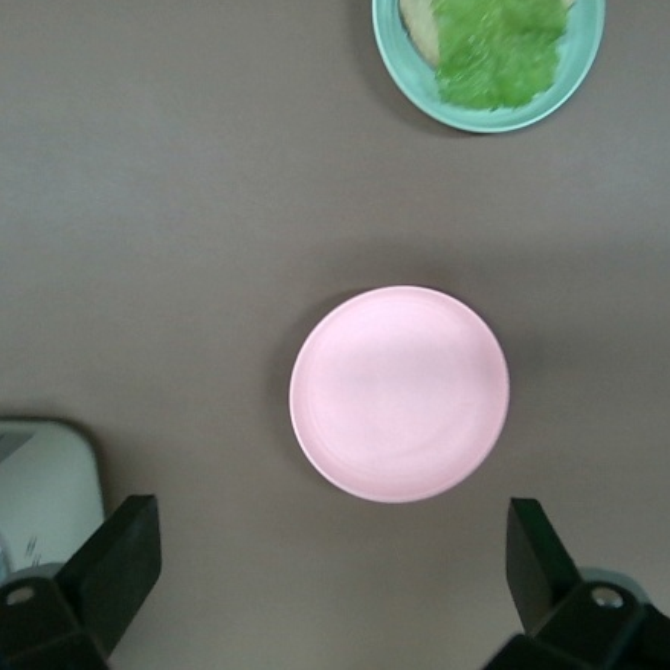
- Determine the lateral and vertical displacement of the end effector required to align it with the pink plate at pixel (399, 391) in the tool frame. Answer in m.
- 0.037m to the right, then 0.048m down
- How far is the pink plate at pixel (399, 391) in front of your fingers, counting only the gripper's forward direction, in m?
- 0.388m
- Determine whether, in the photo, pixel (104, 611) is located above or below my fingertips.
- below
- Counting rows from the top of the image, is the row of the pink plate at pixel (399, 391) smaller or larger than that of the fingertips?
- smaller
